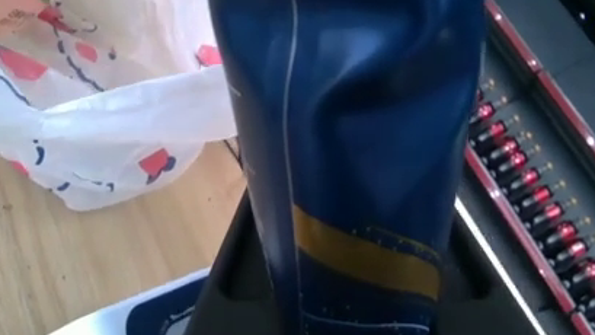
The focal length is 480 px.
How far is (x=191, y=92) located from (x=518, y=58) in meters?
1.80

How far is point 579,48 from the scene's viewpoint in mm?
1765

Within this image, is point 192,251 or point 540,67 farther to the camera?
point 540,67

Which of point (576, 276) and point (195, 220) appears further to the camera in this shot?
point (576, 276)

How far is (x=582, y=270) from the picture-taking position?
1.53 m

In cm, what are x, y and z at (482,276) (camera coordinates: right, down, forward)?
(3.2, 1.9, 8.3)

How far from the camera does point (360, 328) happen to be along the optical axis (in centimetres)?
6.8

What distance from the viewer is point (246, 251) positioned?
0.09 m

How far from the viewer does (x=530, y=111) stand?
67.16 inches

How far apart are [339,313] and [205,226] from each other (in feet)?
1.04

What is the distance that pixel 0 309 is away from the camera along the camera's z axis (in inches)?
7.37

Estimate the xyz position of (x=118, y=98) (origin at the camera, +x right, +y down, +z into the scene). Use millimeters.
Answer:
(-64, -25, 172)

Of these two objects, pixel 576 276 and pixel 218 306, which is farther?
pixel 576 276

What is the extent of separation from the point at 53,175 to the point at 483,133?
170.9 centimetres

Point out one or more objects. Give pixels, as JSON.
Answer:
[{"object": "blue pack", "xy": [341, 117]}]

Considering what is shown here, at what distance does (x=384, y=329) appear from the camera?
68mm

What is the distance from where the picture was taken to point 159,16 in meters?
0.35

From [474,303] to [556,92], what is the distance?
72.26 inches
